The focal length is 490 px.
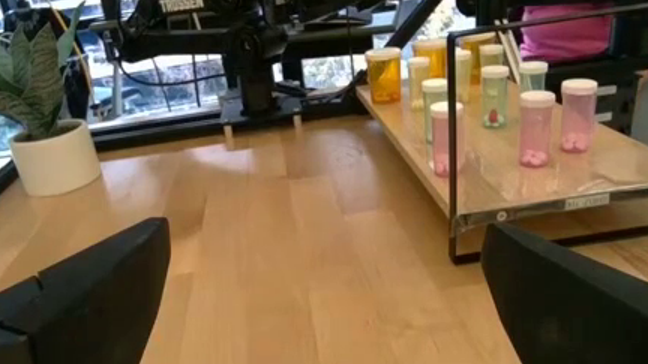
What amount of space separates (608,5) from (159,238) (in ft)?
2.991

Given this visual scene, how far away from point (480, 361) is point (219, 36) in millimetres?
563

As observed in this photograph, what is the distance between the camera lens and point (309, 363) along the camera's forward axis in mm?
316

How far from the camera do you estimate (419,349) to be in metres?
0.319

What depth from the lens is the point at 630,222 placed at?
42.6 centimetres

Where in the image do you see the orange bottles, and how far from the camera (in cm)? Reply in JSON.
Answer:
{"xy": [384, 75], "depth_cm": 64.3}

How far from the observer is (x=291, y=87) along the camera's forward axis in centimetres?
81.5

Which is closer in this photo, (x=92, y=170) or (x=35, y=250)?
(x=35, y=250)

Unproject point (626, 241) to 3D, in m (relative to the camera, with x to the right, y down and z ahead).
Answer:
(0.237, 0.047, 0.403)

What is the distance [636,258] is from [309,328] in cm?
25.1

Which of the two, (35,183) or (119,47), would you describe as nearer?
(35,183)

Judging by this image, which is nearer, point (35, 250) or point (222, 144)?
point (35, 250)

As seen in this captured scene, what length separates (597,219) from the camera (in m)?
0.434

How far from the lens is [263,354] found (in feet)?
1.070

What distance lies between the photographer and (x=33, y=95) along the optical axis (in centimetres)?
55.3

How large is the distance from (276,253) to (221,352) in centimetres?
11.8

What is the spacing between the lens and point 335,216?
484 mm

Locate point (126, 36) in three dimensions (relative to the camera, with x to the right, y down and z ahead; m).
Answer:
(-0.328, -0.241, 0.770)
